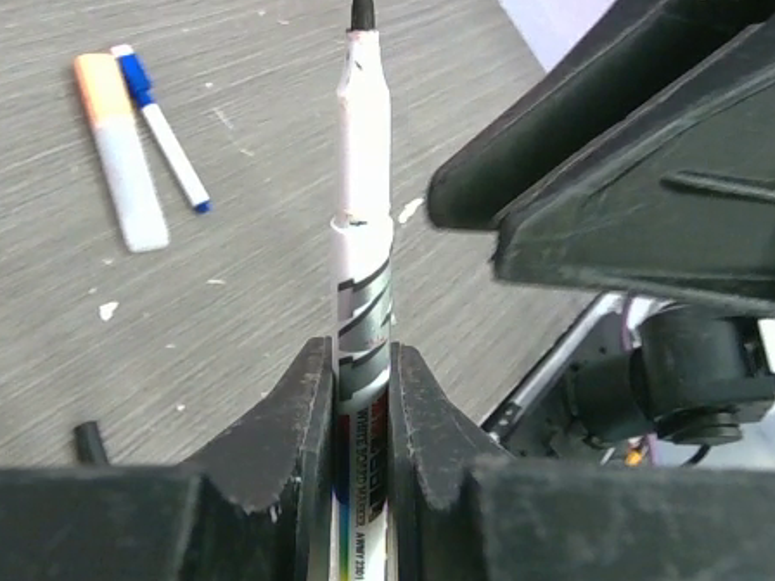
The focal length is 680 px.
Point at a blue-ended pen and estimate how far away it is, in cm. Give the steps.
Position in the image: (135, 76)
Endpoints: (118, 45), (203, 212)
Apparent size = √((203 - 118)² + (212 - 45)²) = 187 px
True size ≈ 11.0 cm
Distance = focal length × true size / apparent size = 680 × 11.0 / 187 = 40.0 cm
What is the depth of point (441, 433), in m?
0.09
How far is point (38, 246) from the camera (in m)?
0.34
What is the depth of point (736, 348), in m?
0.41
